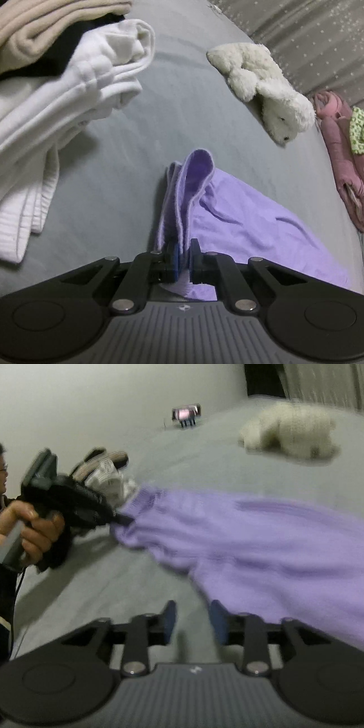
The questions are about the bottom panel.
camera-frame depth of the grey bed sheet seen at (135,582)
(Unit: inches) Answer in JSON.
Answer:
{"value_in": 9.9}
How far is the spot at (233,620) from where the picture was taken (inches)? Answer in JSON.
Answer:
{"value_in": 3.7}
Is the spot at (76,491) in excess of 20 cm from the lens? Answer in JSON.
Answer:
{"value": true}
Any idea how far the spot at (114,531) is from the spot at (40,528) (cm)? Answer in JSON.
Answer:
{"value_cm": 12.3}
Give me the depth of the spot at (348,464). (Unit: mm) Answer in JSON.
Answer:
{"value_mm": 313}
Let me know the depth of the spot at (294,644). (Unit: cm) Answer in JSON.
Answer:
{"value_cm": 6.0}
